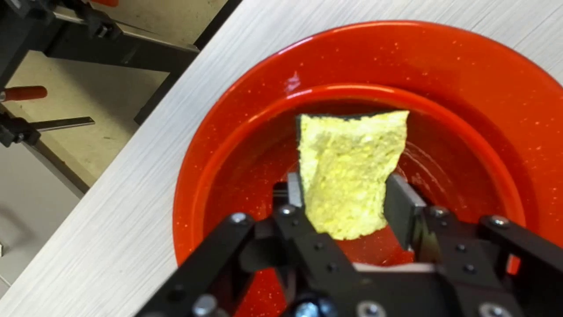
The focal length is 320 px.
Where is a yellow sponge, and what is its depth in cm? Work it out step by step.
Pixel: (350, 148)
Opposite edges: (353, 119), (357, 237)
Apparent size = sqrt((357 - 353)**2 + (237 - 119)**2) = 118 px
Physical size ~ 6.1 cm
Depth = focal length * physical size / apparent size = 320 * 6.1 / 118 = 16.5 cm
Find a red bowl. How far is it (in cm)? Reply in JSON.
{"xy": [433, 60], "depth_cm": 15.6}
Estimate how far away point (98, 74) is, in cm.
122.8
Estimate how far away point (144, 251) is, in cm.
24.5
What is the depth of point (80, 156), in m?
1.304
